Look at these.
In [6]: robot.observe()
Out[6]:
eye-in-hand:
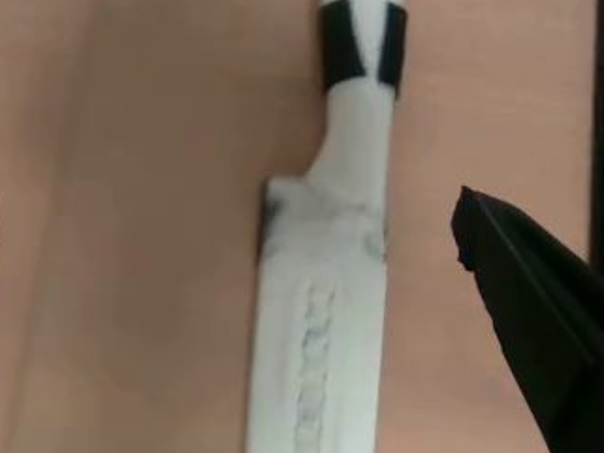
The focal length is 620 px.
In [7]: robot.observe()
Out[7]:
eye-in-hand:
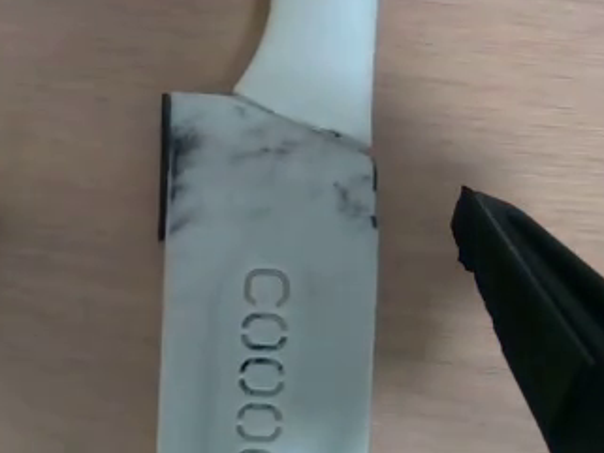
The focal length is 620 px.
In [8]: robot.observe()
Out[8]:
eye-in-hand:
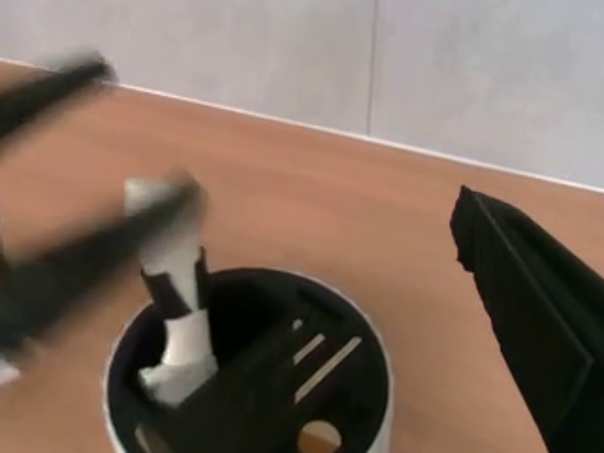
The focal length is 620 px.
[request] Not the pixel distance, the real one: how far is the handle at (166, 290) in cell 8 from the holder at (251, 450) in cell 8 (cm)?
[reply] 9.2
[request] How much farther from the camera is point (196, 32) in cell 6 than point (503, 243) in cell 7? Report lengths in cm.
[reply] 13.7
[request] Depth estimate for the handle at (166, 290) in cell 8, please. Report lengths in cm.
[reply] 28.1
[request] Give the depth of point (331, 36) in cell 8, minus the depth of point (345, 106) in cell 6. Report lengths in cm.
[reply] 48.8
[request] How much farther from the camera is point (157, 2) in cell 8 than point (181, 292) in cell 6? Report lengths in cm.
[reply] 57.0
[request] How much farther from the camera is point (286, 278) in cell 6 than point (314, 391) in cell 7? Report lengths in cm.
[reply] 9.3
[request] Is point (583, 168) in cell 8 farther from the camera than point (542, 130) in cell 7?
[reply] Yes.
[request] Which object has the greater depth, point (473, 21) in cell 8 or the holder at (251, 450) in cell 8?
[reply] point (473, 21) in cell 8
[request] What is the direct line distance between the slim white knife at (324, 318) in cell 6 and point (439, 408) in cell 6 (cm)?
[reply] 5.8
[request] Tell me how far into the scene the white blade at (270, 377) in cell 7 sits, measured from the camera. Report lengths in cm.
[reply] 13.8
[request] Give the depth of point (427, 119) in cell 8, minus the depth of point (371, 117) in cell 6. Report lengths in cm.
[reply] 50.8
